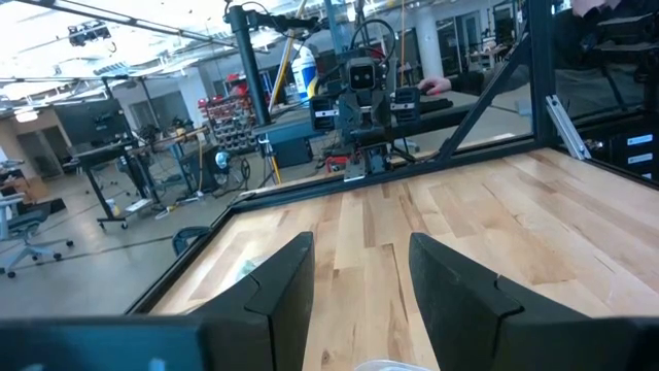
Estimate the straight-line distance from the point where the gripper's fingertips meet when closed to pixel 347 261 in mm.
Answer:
286

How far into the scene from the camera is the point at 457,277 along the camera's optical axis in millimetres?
74

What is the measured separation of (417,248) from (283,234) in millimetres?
419

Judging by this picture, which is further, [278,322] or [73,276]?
[73,276]

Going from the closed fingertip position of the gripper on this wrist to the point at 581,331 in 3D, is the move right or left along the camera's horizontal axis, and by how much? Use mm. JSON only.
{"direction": "right", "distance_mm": 21}

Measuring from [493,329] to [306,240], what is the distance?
53 mm

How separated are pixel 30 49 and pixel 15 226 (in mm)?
1876

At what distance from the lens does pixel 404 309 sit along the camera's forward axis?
301mm

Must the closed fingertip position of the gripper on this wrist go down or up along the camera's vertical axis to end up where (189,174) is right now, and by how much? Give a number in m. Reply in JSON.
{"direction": "up", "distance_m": 0.163}

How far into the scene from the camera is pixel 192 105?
12.930 feet

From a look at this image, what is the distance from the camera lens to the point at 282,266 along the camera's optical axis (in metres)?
0.079

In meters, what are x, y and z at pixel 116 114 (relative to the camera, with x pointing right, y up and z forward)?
(-2.151, 0.737, 3.295)

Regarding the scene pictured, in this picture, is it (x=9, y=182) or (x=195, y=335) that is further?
(x=9, y=182)

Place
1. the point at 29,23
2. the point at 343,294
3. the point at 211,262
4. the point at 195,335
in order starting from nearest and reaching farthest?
the point at 195,335
the point at 343,294
the point at 211,262
the point at 29,23

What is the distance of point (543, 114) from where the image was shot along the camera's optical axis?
659 millimetres

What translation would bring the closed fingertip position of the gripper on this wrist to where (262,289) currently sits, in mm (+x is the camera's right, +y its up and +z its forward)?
(-24, -1, -42)

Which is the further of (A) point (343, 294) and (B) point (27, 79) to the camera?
(B) point (27, 79)

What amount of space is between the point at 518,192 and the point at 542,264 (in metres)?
0.144

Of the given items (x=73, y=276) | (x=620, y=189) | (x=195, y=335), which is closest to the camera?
(x=195, y=335)

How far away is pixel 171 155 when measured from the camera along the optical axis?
3545 millimetres

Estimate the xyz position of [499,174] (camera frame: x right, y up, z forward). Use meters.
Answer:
(0.243, 0.021, 0.483)

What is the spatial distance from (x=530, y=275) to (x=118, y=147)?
375.7 centimetres

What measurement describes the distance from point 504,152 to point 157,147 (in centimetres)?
345.1

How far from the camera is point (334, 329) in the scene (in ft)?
0.990

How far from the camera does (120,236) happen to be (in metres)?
2.945

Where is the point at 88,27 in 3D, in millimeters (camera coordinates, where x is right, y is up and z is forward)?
(-2623, 1732, 3537)

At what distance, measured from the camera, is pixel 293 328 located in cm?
7.4
